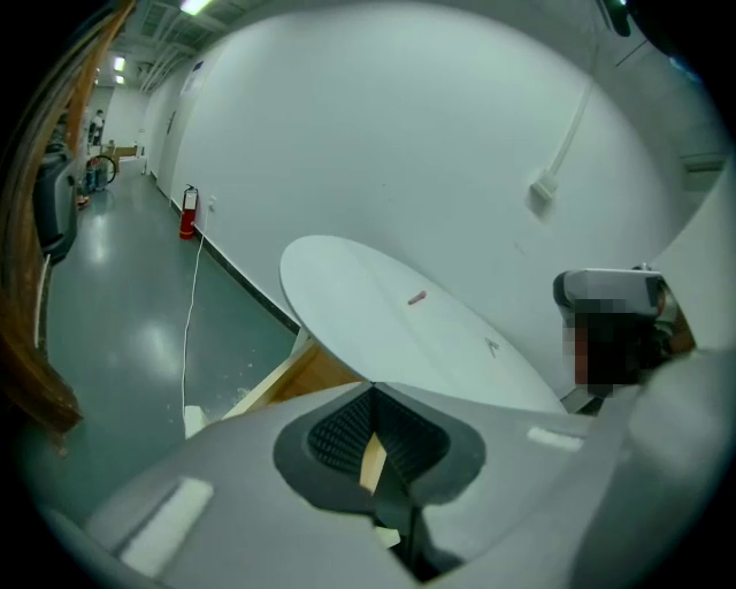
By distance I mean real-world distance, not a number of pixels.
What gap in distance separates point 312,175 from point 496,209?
2.602 ft

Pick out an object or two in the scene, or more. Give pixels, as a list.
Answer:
- red fire extinguisher (185,213)

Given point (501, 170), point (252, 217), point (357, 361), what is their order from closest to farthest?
1. point (357, 361)
2. point (501, 170)
3. point (252, 217)

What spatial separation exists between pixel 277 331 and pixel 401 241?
0.883 meters

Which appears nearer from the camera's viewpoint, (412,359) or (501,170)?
(412,359)

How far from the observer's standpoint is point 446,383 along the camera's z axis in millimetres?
229

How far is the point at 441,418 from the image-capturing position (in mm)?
62

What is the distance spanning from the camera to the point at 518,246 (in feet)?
1.775

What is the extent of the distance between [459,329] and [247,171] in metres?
1.329

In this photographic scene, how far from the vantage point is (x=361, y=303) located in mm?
287

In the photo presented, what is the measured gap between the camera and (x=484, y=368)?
329 mm

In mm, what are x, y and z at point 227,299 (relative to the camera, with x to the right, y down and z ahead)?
(-932, 22, 940)

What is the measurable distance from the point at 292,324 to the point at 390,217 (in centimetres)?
83.3

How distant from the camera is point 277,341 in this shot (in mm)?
941

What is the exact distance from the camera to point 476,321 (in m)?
0.593

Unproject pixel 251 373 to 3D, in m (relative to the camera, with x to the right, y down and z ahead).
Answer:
(-0.597, 0.385, 0.726)

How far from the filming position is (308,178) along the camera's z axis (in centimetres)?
69.9

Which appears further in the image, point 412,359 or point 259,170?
point 259,170
